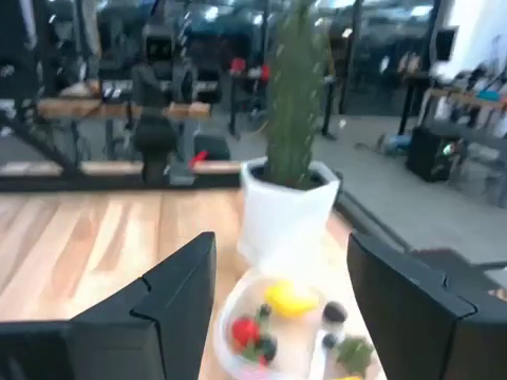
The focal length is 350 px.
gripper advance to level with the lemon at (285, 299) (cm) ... 24.2
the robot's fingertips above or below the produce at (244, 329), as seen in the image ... above
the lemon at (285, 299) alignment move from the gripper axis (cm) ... right by 2.3, down by 20.9
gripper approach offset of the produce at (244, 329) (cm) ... 18.9
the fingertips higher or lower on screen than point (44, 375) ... higher
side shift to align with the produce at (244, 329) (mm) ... left by 24
